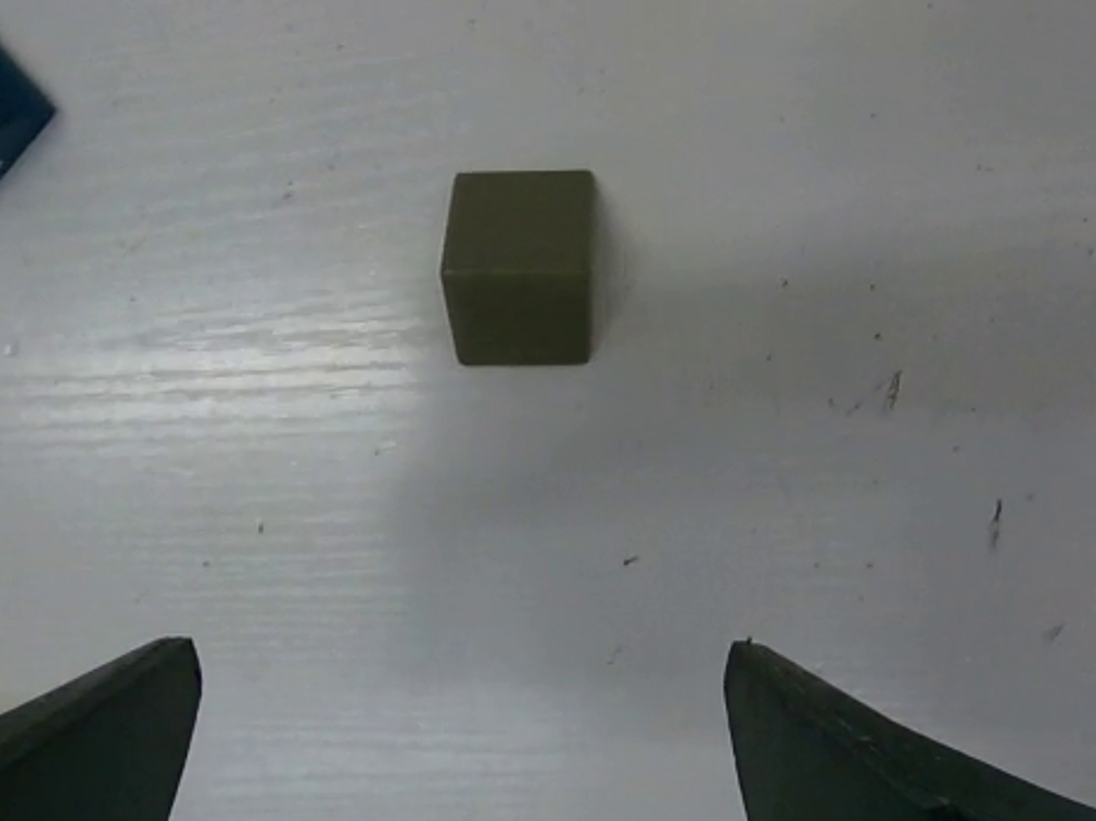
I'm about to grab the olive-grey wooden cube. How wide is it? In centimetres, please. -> around 2.9 cm
